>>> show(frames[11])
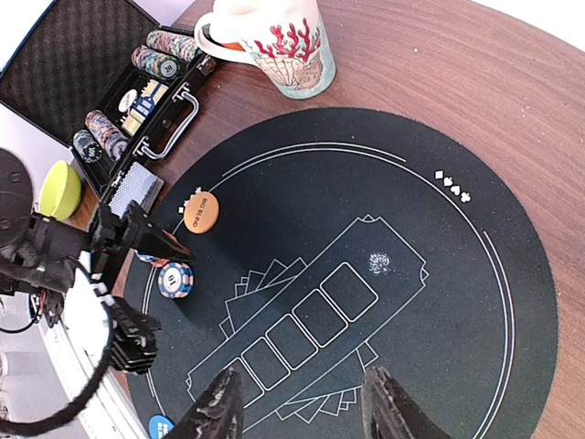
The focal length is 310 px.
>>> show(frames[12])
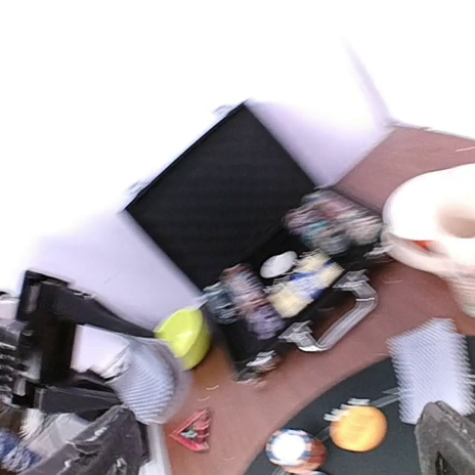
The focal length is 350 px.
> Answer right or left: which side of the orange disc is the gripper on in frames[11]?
right
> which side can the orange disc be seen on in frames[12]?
right
